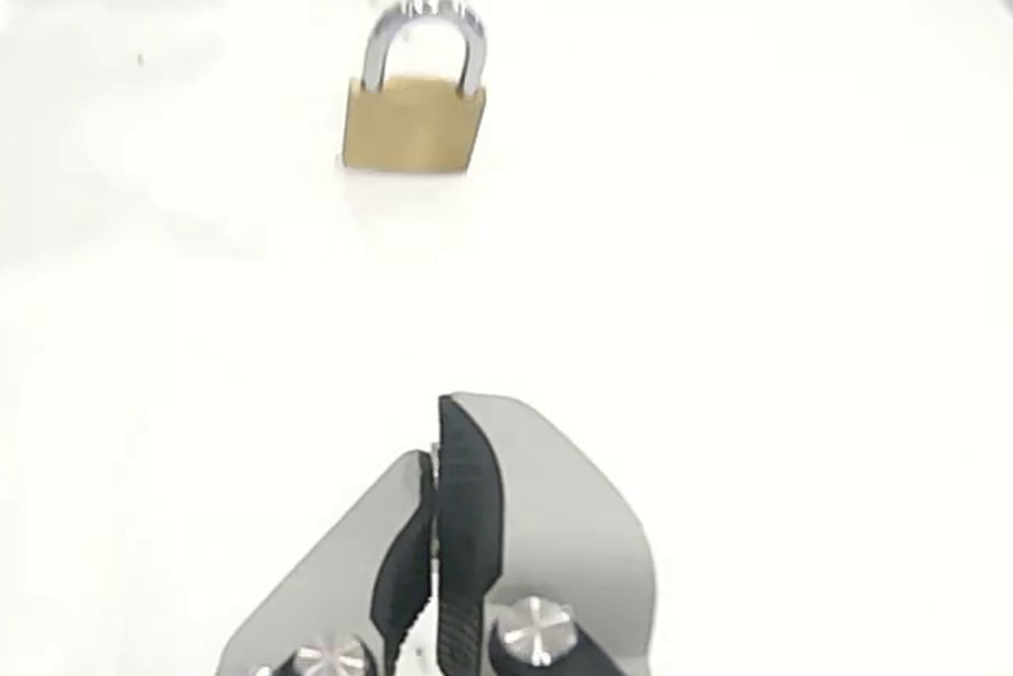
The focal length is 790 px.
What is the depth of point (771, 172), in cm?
29.9
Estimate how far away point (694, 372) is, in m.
0.25
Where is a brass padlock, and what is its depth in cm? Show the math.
Location: (396, 123)
Edges: (357, 79), (485, 91)
Size in the image = sqrt((485 - 357)^2 + (91 - 79)^2) = 129 px
Actual size: about 4.1 cm
Distance from the camera = focal length * actual size / size in the image = 790 * 4.1 / 129 = 25.1 cm
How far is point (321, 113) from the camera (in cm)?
28.1
